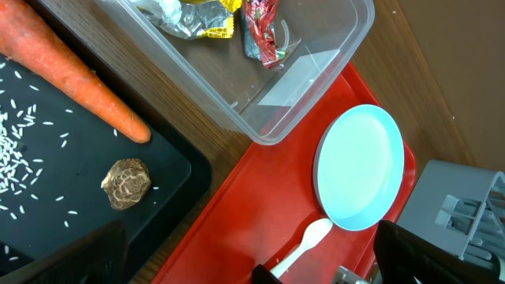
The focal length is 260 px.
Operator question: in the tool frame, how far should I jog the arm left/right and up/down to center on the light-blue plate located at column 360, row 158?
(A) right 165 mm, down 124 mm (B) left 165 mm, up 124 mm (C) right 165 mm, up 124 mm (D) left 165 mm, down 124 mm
(A) right 165 mm, down 124 mm
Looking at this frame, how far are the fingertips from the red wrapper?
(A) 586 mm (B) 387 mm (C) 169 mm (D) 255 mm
(D) 255 mm
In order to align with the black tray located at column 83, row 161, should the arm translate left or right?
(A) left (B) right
(A) left
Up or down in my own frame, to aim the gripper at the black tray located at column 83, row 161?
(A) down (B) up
(A) down
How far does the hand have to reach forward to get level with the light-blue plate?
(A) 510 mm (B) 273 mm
(B) 273 mm
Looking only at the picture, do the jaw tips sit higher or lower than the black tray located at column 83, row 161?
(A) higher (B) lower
(B) lower
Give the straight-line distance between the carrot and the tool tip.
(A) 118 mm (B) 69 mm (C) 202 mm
(C) 202 mm
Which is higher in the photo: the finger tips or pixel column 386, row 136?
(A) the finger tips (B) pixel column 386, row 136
(B) pixel column 386, row 136
